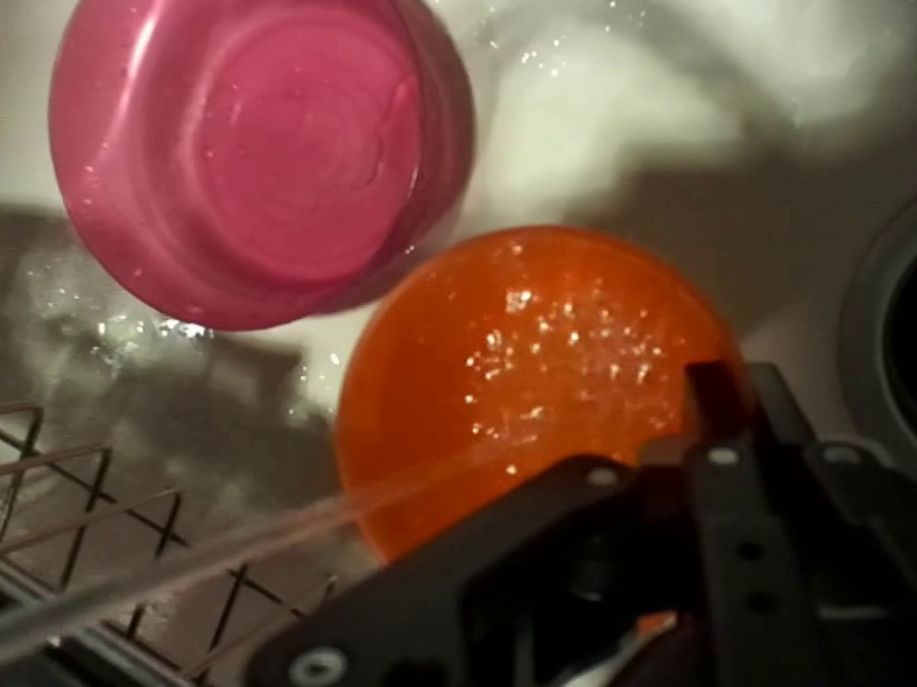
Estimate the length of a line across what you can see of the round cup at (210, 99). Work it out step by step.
Real span ≈ 12.2 cm
Opposite edges: (74, 7), (419, 241)
Span in pixels = √((419 − 74)² + (241 − 7)²) = 417 px
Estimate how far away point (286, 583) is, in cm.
29.8
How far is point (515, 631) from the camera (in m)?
0.10
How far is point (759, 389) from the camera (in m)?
0.15
